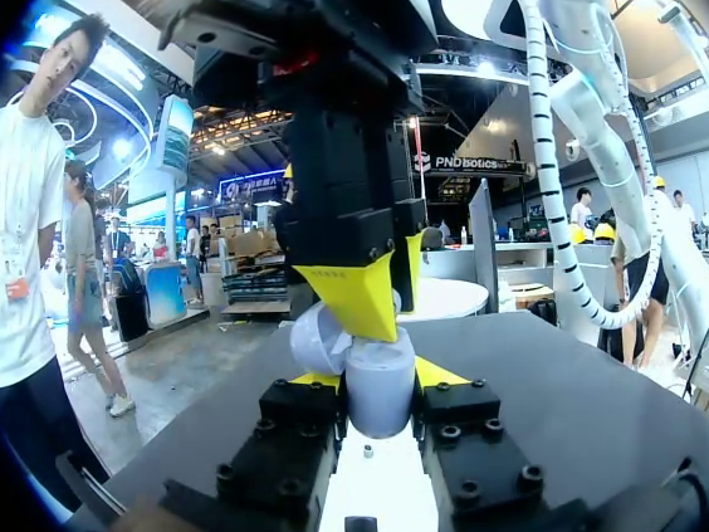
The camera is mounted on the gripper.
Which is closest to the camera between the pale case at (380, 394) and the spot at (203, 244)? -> The pale case at (380, 394)
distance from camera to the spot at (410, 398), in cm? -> Around 9.0 cm
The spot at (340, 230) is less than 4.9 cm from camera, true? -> No
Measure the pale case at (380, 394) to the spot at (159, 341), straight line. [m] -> Around 3.162 m
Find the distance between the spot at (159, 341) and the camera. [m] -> Around 2.241 m
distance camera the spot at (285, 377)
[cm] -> Around 39.7 cm
